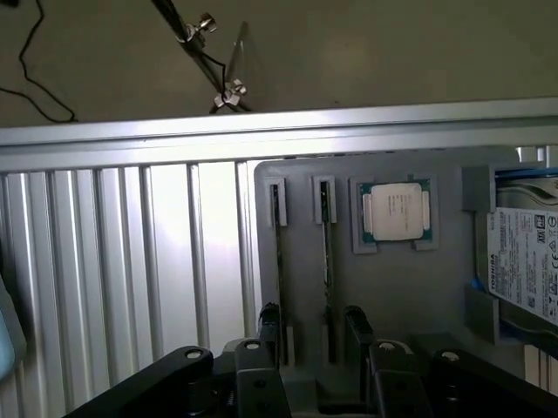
Input: depth from camera for the hard drive located at [527, 262]
Output: 20.1 centimetres
Input: What's the camera depth reading for the processor chip located at [394, 212]?
Output: 25.2 centimetres
Input: Need depth of the grey parts tray located at [392, 296] from the camera.
Output: 26.8 centimetres
Input: How far back from the lens is the spot at [407, 355]?
Output: 10.0 centimetres
Input: What depth does the camera see the spot at [547, 192] at?
Output: 18.5 centimetres
